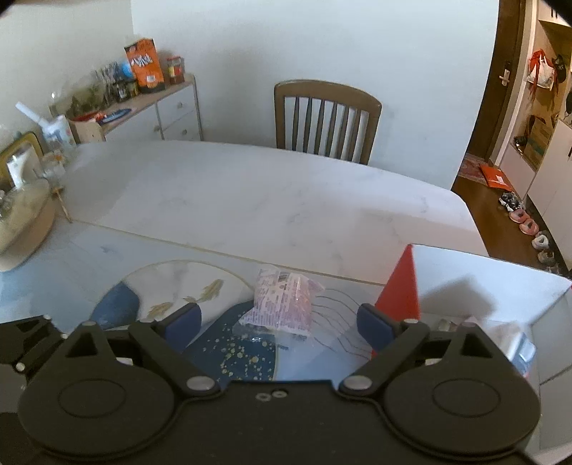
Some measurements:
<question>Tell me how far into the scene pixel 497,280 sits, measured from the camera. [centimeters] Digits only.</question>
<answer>22</answer>
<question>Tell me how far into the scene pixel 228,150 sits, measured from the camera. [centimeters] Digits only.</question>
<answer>55</answer>
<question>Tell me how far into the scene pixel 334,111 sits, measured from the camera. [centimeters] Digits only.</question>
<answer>101</answer>
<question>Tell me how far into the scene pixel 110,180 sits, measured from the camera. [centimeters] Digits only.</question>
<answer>49</answer>
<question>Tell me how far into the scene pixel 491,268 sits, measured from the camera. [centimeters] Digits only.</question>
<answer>21</answer>
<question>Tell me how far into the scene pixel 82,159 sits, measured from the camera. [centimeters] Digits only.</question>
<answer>58</answer>
